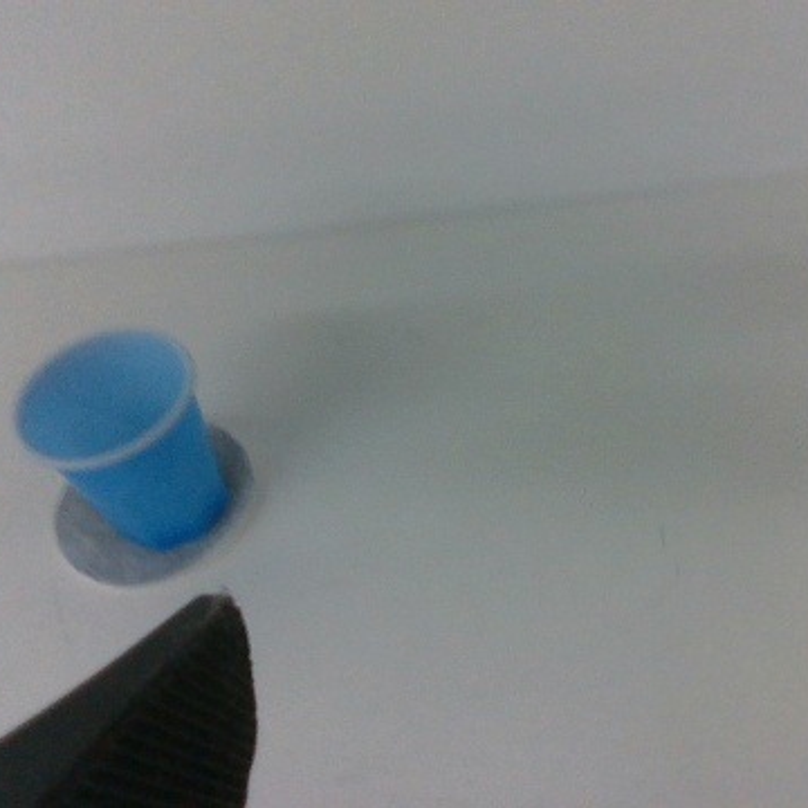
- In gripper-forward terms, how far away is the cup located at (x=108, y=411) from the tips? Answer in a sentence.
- In the gripper's forward direction, the gap from the tips to the cup located at (x=108, y=411) measures 287 millimeters.
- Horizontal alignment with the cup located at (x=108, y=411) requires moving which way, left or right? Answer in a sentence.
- In this image, the cup located at (x=108, y=411) sits on the gripper's left.
